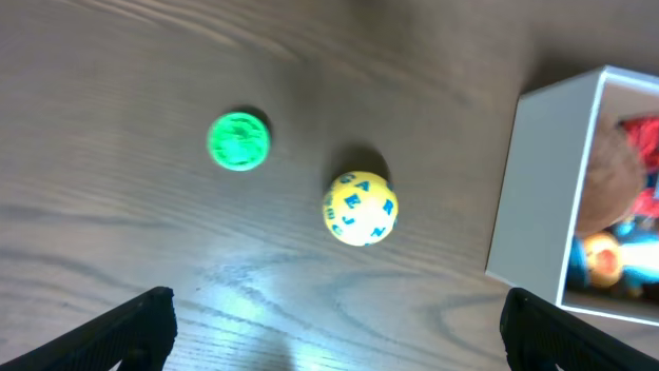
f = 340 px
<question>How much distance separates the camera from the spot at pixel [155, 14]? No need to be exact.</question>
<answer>That's 32 centimeters.</answer>
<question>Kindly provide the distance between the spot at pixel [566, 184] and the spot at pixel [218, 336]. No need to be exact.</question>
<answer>33 centimeters or so.</answer>
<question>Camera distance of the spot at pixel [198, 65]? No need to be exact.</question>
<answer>It's about 33 centimeters away.</answer>
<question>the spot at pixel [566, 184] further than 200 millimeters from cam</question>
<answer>yes</answer>
